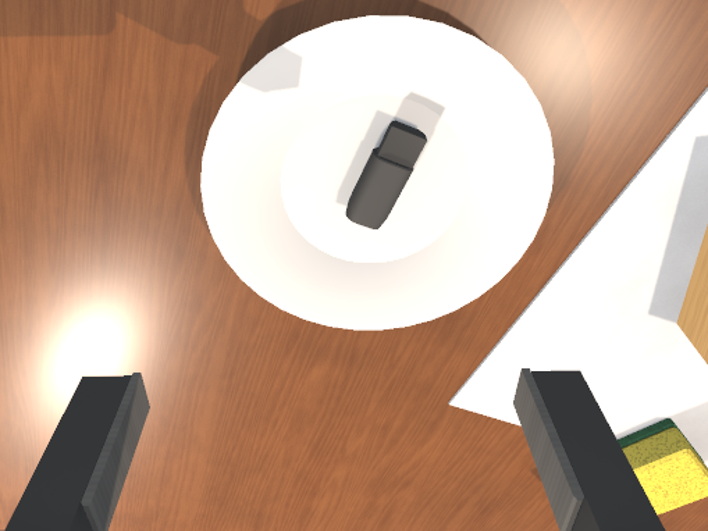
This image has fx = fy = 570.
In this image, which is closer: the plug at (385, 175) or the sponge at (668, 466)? The plug sits closer.
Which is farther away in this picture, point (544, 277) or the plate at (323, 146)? The more distant is point (544, 277).
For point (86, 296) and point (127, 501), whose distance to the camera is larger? I think point (127, 501).
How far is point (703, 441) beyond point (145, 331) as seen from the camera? By about 0.071 metres.
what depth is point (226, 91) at I'd say 0.233 metres.
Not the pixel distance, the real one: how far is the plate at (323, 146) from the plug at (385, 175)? Around 0.030 metres.
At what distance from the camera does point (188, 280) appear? It's roughly 0.288 metres from the lens.
